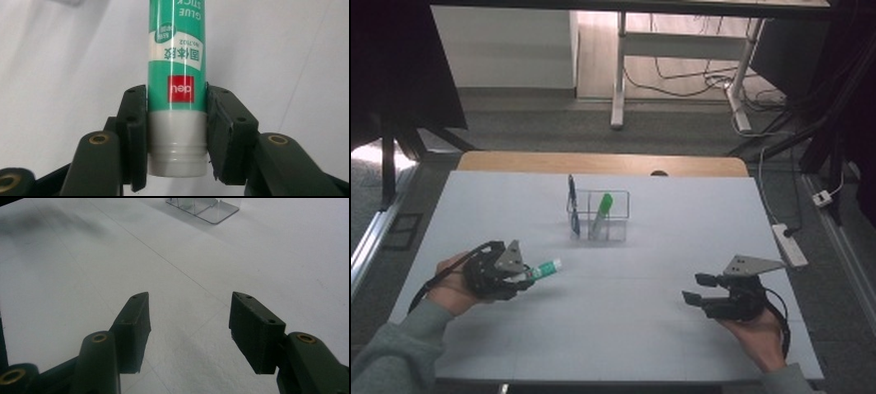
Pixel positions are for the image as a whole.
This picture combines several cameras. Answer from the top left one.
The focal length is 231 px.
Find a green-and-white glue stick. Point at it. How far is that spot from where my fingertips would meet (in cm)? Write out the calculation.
Where the fingertips would meet: at (170, 117), depth ~ 10.8 cm
Green-and-white glue stick: at (176, 79), depth ~ 8.5 cm
Ahead = object depth - fingertip depth = 8.5 - 10.8 = -2.3 cm
Right of the fingertips ~ 0.1 cm
Down from the fingertips ~ -1.3 cm
Straight-line distance = sqrt(ahead**2 + right**2 + down**2) = sqrt((-2.3)**2 + 0.1**2 + (-1.3)**2) = 2.6 cm
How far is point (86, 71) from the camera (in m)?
0.19
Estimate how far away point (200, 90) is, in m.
0.09
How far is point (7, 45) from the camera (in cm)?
21.2
